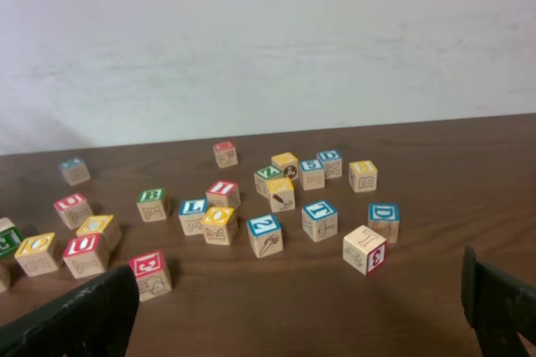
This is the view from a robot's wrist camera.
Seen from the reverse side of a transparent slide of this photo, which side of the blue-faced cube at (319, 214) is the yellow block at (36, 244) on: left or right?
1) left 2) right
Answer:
2
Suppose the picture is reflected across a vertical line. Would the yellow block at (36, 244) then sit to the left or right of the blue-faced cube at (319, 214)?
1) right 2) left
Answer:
1
